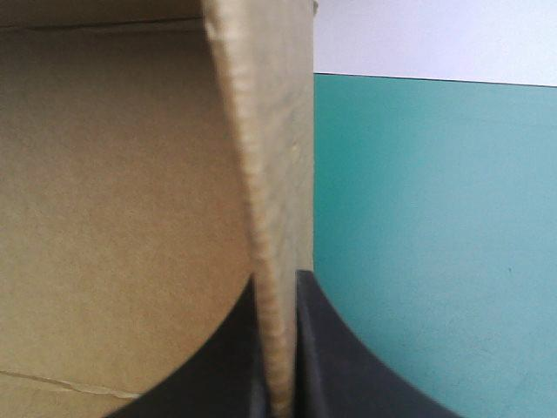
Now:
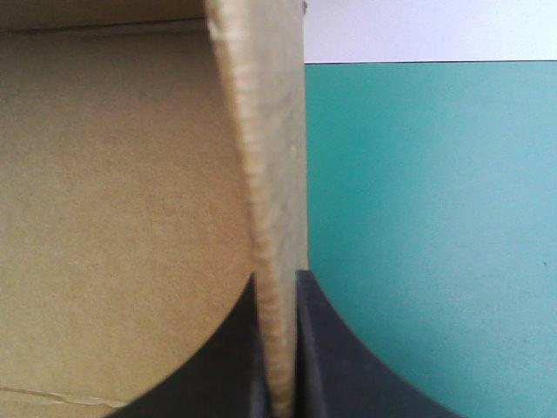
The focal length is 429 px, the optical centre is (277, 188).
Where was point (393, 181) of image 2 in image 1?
[375, 188]
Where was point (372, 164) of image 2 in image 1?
[357, 171]
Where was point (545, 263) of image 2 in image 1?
[509, 269]
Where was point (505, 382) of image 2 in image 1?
[469, 376]
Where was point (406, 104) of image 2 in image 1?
[391, 117]
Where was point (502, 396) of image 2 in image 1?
[466, 389]
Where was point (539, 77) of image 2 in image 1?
[512, 100]
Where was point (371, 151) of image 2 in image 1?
[356, 159]
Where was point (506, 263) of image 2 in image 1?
[475, 268]
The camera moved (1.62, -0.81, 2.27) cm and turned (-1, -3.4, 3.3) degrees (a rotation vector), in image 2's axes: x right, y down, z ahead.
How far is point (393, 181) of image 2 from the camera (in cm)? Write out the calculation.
Match in image 1: (375, 188)
Lens distortion: small
Corrected for the turn = (375, 188) rotated by (1, 3.4, -3.3) degrees = (402, 174)
Disparity in x = 402 - 393 = 9 px, too small to triangulate
Depth by eye ≈ 45.6 cm
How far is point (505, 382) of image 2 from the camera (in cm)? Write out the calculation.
Match in image 1: (469, 376)
Lens distortion: small
Corrected for the turn = (469, 376) rotated by (1, 3.4, -3.3) degrees = (510, 360)
Disparity in y = 360 - 382 = -22 px
Pixels from centre = 360 - 188 = 172 px
Depth = (focal length · move down - pixels from centre · move ahead) / disparity = (429 · (-0.81) - 172 · 2.27) / (-22) = (-347.49 - 390.44) / (-22) = -737.93 / (-22) = 33.5 cm
